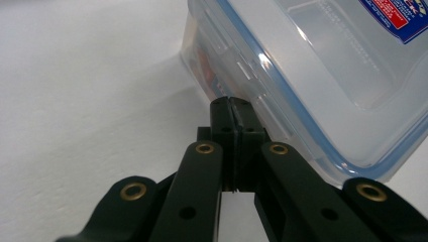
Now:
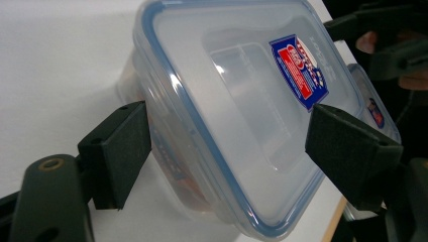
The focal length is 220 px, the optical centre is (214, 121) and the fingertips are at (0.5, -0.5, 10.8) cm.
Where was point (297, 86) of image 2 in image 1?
[383, 14]
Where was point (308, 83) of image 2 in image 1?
[401, 10]
